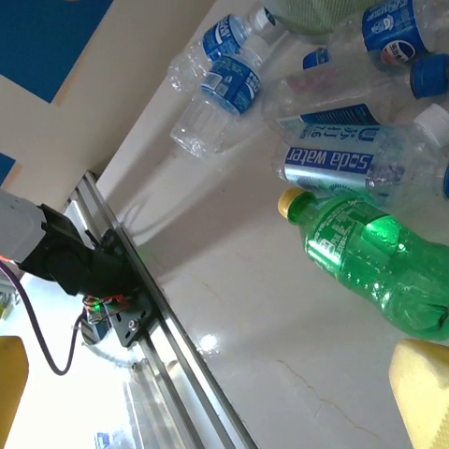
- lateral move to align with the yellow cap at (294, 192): right 8 cm
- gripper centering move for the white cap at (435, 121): right 16 cm / up 2 cm
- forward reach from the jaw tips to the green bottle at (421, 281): 12 cm
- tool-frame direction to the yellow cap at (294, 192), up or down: down
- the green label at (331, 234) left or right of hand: right
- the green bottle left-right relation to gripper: right
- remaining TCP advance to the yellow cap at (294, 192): 23 cm
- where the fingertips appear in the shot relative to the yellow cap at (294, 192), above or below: below
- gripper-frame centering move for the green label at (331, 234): right 9 cm / down 5 cm
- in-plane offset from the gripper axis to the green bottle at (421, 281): right 13 cm / down 6 cm
